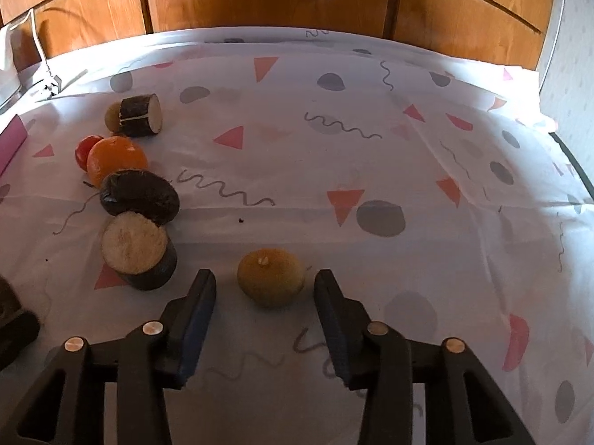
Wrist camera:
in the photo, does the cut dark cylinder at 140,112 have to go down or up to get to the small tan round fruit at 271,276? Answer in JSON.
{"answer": "down"}
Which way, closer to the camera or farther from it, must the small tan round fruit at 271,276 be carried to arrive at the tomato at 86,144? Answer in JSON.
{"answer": "farther"}
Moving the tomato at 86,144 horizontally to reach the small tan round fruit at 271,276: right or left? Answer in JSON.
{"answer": "right"}
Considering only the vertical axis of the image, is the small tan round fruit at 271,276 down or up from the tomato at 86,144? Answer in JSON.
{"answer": "down"}
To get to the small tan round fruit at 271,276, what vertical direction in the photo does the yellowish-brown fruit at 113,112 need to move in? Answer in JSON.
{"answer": "down"}
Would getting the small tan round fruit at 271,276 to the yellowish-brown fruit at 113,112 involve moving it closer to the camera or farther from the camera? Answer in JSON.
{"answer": "farther"}
